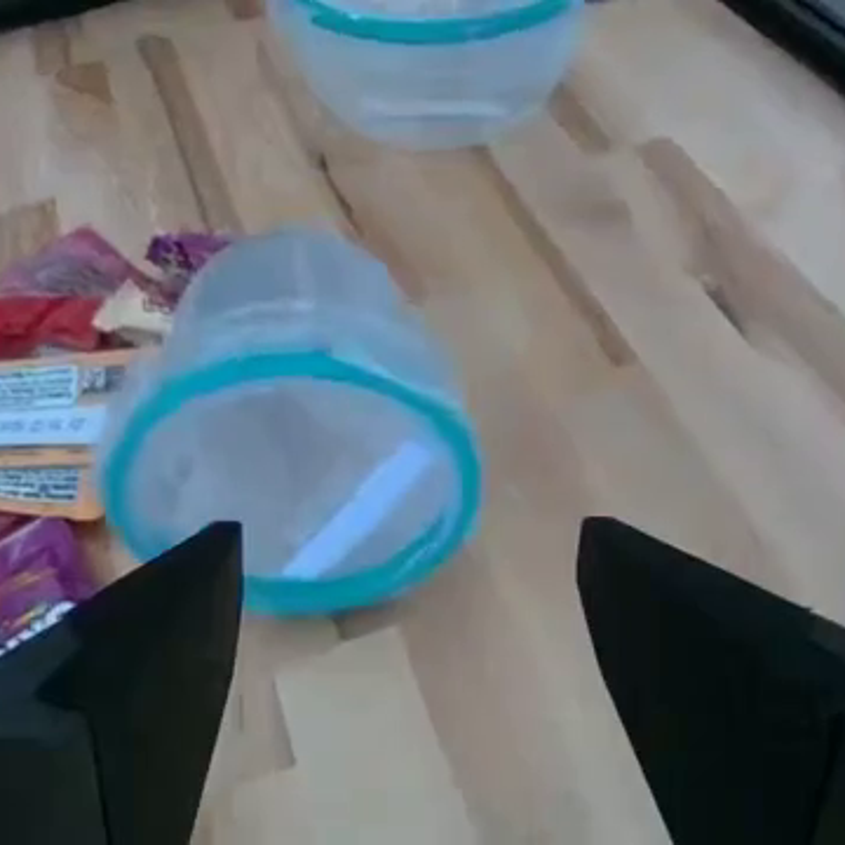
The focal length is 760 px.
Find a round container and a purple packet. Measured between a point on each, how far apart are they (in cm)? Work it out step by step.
Round container: pixel (435, 78), depth ≈ 35.4 cm
Purple packet: pixel (29, 578), depth ≈ 26.8 cm
Gap in the image plane ≈ 26.6 cm
Depth gap = 35.4 - 26.8 = 8.6 cm
Total distance = √(gap in the image plane² + depth gap²) = √(26.6² + 8.6²) = 28.0 cm
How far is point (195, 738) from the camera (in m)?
0.083
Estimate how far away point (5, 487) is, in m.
0.292
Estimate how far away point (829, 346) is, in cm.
30.4
